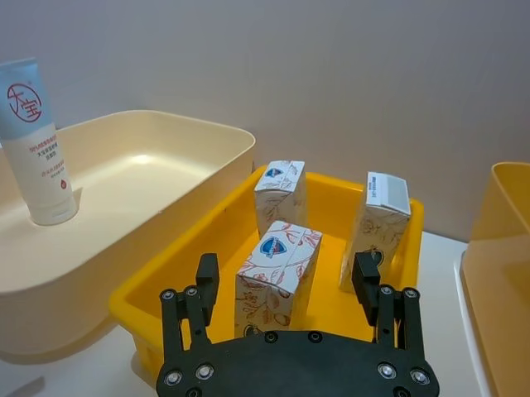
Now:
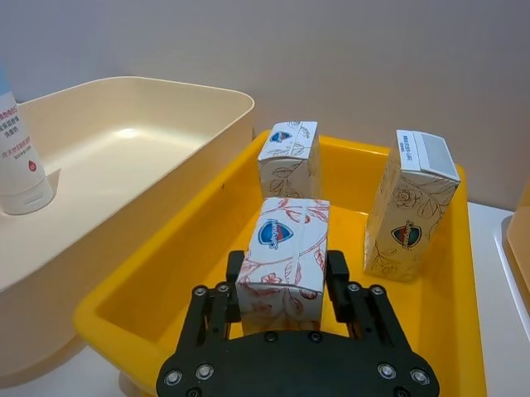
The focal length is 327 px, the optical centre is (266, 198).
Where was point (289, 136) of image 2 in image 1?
[281, 172]
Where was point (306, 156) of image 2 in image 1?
[293, 190]
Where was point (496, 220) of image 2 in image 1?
[458, 252]
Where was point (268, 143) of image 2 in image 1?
[264, 177]
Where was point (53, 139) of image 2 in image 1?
[78, 161]
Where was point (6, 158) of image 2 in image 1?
[44, 177]
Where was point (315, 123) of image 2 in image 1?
[302, 163]
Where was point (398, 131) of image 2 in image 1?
[370, 173]
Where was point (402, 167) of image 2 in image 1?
[367, 202]
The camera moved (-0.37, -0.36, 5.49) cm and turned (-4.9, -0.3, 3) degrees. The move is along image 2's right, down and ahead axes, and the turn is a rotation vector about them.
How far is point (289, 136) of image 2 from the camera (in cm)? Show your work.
Match in image 1: (281, 172)
Lens distortion: small
Corrected for the turn = (281, 172) rotated by (4.9, 0.3, -3) degrees = (281, 143)
Parallax in x = 281 - 289 = -8 px, too small to triangulate
Depth by eye: about 22.9 cm
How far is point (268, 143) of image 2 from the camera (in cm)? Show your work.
Match in image 1: (264, 177)
Lens distortion: small
Corrected for the turn = (264, 177) rotated by (4.9, 0.3, -3) degrees = (264, 149)
Parallax in y = 149 - 143 = 6 px, too small to triangulate
Depth by eye: about 22.7 cm
